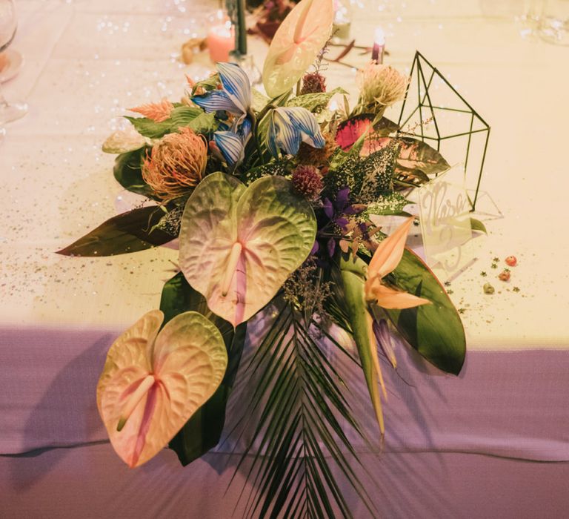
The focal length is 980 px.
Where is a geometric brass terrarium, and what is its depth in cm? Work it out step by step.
Location: (445, 122)
Edges: (411, 67), (478, 196)
Size in the image = √((478 - 411)² + (196 - 67)²) = 145 px
True size ≈ 21.9 cm
Depth = focal length · true size / size in the image = 980 · 21.9 / 145 = 148.0 cm
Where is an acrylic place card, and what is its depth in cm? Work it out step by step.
Location: (445, 220)
Edges: (444, 172), (447, 274)
Size in the image = √((447 - 444)² + (274 - 172)²) = 102 px
True size ≈ 12.8 cm
Depth = focal length · true size / size in the image = 980 · 12.8 / 102 = 123.0 cm
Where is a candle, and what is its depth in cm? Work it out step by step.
Location: (221, 41)
Edges: (218, 61), (224, 22)
Size in the image = √((224 - 218)² + (61 - 22)²) = 39 px
True size ≈ 6.6 cm
Depth = focal length · true size / size in the image = 980 · 6.6 / 39 = 165.8 cm
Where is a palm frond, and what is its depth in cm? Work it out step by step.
Location: (298, 425)
Edges: (287, 303), (305, 517)
Size in the image = √((305 - 287)² + (517 - 303)²) = 215 px
True size ≈ 25.3 cm
Depth = focal length · true size / size in the image = 980 · 25.3 / 215 = 115.3 cm
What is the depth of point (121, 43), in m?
1.697
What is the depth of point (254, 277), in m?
1.046
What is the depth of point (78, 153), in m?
1.439
